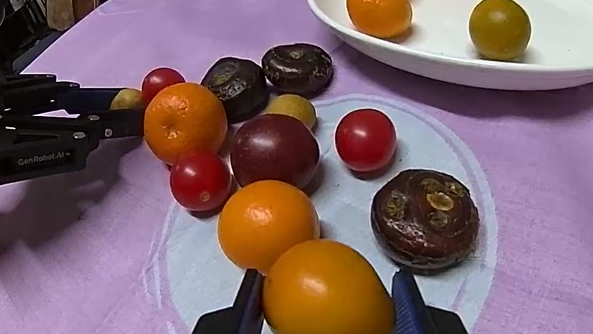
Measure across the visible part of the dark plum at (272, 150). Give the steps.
Actual size: about 4.0 cm
Edges: (229, 149), (319, 152)
Size in the image = sqrt((319 - 229)^2 + (152 - 149)^2) = 90 px
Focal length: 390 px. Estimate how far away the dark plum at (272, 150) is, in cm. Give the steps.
Depth = focal length * actual size / size in the image = 390 * 4.0 / 90 = 17.3 cm
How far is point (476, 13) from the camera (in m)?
0.197
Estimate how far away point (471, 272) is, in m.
0.140
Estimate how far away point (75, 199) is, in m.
0.206
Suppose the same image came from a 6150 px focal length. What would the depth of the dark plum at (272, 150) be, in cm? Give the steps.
Depth = focal length * actual size / size in the image = 6150 * 4.0 / 90 = 273.3 cm
